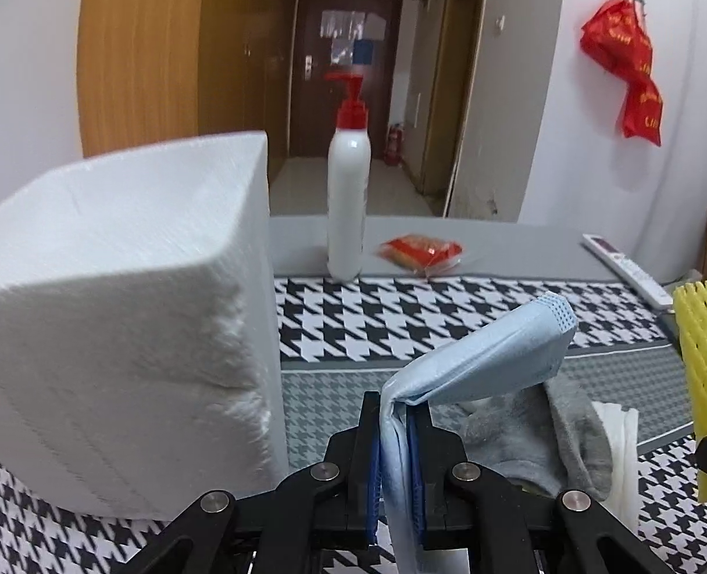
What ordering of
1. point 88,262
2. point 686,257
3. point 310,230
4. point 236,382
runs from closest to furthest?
point 88,262 < point 236,382 < point 310,230 < point 686,257

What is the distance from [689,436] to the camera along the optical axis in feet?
0.613

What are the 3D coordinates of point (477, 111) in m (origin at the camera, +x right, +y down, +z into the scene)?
(0.637, -0.958, 1.683)

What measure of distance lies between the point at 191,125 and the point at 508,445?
1408 mm

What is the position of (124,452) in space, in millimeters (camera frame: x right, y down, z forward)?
(-92, 62, 109)

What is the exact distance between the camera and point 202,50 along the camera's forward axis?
1.037 meters

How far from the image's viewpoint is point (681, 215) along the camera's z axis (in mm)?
1290

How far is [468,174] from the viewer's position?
72.61 inches

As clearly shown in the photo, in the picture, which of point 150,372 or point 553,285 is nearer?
point 150,372

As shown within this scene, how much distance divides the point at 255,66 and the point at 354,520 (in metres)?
2.367

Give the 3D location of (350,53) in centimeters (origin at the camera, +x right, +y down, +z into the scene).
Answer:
(-9.9, -237.1, 308.2)

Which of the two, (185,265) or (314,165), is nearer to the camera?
(185,265)

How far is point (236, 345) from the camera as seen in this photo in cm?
9.5

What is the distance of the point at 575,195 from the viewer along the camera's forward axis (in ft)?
4.117

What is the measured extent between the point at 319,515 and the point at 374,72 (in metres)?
3.873

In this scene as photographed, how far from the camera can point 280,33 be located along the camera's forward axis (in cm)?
240.4

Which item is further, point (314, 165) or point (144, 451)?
point (314, 165)

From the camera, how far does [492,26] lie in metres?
1.379

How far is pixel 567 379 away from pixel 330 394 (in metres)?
0.160

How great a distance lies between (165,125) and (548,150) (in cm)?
146.8

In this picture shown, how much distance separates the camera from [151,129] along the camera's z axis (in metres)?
1.148

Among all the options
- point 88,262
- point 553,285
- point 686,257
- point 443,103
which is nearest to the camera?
point 88,262

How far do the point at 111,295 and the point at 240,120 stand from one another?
2.006 m
